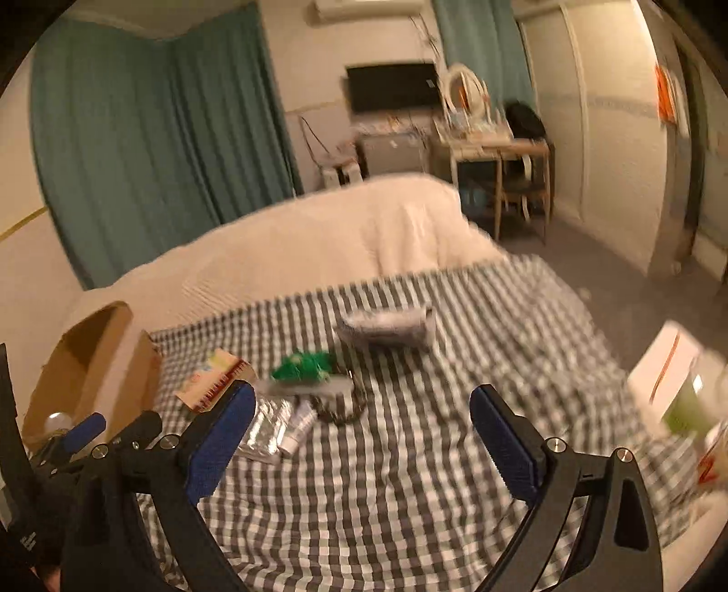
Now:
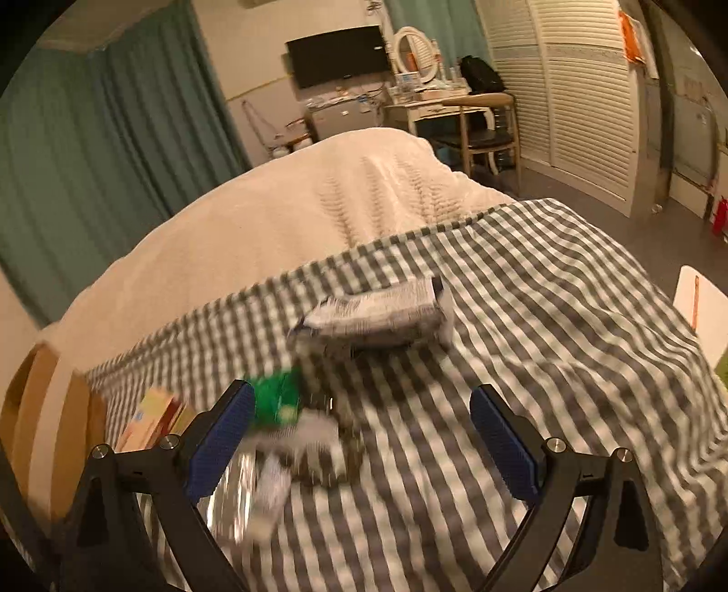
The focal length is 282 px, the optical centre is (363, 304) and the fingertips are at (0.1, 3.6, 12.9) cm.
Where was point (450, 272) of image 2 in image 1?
[444, 305]
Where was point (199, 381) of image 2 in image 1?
[256, 351]
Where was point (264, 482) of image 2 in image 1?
[297, 416]
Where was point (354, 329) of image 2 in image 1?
[374, 331]
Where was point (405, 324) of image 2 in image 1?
[403, 333]
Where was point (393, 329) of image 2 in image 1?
[396, 335]
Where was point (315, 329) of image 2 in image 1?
[351, 327]
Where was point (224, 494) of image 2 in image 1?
[267, 421]
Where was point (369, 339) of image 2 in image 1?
[381, 339]
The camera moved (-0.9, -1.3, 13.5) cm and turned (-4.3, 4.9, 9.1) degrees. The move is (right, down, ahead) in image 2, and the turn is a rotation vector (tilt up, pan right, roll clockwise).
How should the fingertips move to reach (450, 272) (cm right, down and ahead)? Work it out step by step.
In image 1: (444, 305)
Lens distortion: small
Corrected for the turn = (444, 305) rotated by (4.3, -4.9, -9.1) degrees = (416, 273)
Disparity in x = 416 − 450 = -34 px
Pixels from centre = 416 − 363 = 53 px
Depth = (focal length × move right − pixels from centre × move ahead) / disparity = (282 × (-0.9) − 53 × 13.5) / (-34) = (-253.8 − 715.5) / (-34) = -969.3 / (-34) = 28.5 cm
Right of the camera ≈ 9.1 cm
Down from the camera ≈ -3.4 cm
From the fingertips = (right, down, depth) − fingertips = (9.1, -3.4, 28.5) − (0.1, 3.6, 12.9) = (9.0, -7.0, 15.6) cm
Is that point where the fingertips would close? no
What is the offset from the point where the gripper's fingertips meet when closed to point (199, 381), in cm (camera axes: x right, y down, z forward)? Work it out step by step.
In image 1: (256, 351)
Lens distortion: too large to triangulate
Estimated depth ≈ 26.0 cm
Right of the camera ≈ -17.9 cm
Down from the camera ≈ 8.3 cm
From the fingertips = (right, down, depth) − fingertips = (-17.9, 8.3, 26.0) − (0.1, 3.6, 12.9) = (-18.0, 4.7, 13.1) cm
Is that point where the fingertips would close? no
